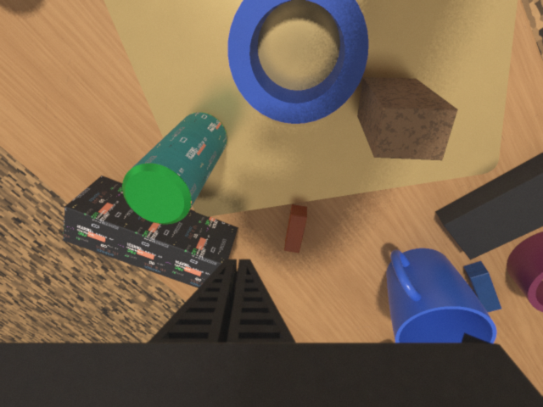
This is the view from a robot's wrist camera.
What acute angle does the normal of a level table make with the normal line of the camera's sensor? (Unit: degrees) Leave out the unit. 32
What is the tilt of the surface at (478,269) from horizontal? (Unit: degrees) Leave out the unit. 90
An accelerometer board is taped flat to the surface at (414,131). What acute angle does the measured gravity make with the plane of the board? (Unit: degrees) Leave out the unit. 90
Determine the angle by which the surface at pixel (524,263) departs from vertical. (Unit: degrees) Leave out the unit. 0
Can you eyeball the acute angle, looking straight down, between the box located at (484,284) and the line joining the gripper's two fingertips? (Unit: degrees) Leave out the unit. 58
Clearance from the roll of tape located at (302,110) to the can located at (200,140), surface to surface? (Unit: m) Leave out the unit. 0.05
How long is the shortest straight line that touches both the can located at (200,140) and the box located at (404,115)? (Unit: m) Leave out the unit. 0.14
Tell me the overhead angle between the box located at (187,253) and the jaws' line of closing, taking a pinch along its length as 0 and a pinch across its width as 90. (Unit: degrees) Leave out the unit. 21
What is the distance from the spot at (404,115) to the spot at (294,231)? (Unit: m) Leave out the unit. 0.20
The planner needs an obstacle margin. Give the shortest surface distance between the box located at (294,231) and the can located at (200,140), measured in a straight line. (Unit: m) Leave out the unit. 0.10
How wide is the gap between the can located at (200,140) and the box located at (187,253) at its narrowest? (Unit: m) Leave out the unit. 0.08
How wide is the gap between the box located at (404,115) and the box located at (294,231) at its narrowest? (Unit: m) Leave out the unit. 0.12
